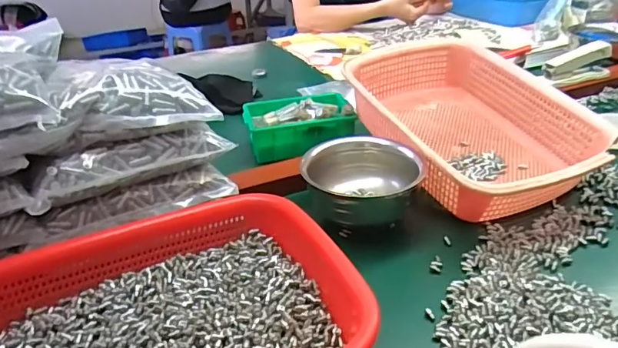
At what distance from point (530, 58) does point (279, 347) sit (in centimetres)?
84.6

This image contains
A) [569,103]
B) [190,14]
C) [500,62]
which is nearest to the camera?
[569,103]

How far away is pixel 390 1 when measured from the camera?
113.5 cm

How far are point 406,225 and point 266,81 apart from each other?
51.5 cm

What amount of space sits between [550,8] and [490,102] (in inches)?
21.39

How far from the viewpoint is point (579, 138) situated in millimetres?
534

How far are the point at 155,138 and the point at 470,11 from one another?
99.9cm

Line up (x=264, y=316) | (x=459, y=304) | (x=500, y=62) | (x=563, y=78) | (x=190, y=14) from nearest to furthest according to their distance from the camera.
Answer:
(x=264, y=316) < (x=459, y=304) < (x=500, y=62) < (x=563, y=78) < (x=190, y=14)

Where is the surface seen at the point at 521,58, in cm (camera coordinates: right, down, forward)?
(37.4, -20.3, 81.8)

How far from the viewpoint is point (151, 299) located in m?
0.36

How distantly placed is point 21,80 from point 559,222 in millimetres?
505

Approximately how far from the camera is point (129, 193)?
0.43 metres

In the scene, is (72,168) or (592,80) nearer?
(72,168)

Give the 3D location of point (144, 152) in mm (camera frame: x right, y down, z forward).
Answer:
(-150, -20, 426)

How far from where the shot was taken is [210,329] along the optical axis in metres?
0.32

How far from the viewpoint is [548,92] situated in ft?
1.85

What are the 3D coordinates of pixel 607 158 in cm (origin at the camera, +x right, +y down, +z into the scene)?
(29.5, -1.5, 45.9)

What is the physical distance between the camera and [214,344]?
1.000 ft

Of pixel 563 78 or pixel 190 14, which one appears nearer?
pixel 563 78

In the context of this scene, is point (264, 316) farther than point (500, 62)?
No

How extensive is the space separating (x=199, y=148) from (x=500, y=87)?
41.4 centimetres

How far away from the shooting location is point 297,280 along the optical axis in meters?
0.36

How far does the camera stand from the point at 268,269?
37.1 centimetres
